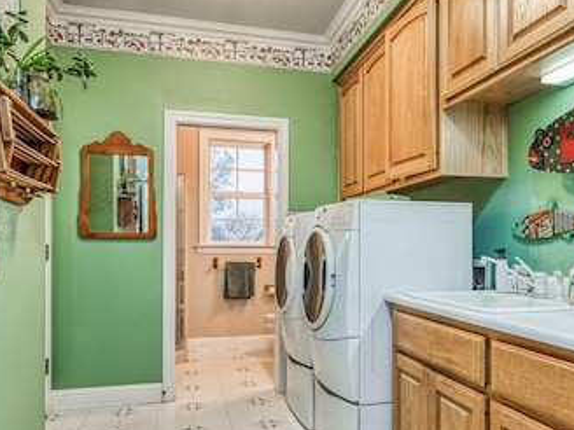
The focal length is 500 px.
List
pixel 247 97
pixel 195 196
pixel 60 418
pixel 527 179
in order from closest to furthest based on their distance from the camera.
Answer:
pixel 527 179 → pixel 60 418 → pixel 247 97 → pixel 195 196

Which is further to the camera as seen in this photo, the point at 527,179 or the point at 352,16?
the point at 352,16

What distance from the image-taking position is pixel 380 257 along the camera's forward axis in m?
2.22

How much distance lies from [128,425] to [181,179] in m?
2.73

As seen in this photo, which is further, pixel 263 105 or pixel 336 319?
pixel 263 105

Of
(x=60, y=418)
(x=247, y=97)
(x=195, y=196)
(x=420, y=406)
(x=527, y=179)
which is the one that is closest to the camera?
(x=420, y=406)

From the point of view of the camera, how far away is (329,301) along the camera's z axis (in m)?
2.29

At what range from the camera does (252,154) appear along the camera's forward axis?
5.63 metres

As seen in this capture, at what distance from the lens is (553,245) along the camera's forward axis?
2014mm

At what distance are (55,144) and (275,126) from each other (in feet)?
6.52

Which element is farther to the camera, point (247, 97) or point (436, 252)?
point (247, 97)

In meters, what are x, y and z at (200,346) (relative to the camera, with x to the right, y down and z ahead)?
(-0.89, 1.38, 5.10)

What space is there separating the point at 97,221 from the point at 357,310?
6.76ft

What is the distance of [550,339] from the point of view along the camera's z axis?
45.6 inches

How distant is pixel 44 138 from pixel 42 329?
88 cm

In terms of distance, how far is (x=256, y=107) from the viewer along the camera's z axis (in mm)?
3748

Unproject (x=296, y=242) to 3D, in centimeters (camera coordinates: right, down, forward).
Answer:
(6, 17, 299)

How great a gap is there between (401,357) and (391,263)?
1.41 feet

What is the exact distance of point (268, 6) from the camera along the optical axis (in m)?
3.40

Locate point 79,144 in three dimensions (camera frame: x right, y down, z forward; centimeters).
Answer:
(-136, -45, 345)

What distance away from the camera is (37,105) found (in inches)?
73.6

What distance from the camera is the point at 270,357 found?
15.7 ft

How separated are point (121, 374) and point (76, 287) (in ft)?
2.18
